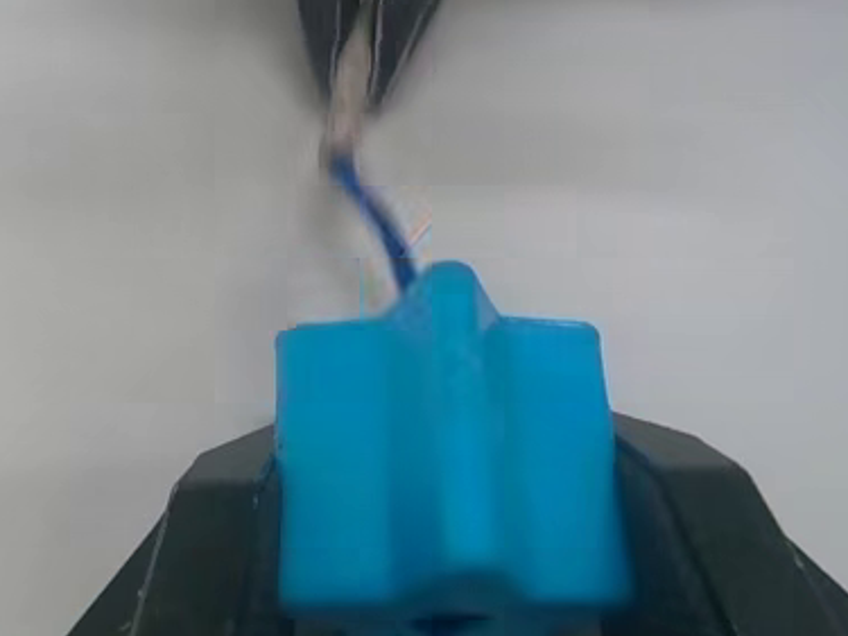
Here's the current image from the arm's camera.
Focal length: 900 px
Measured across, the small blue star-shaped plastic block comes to 30 mm.
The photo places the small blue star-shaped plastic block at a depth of 76 mm.
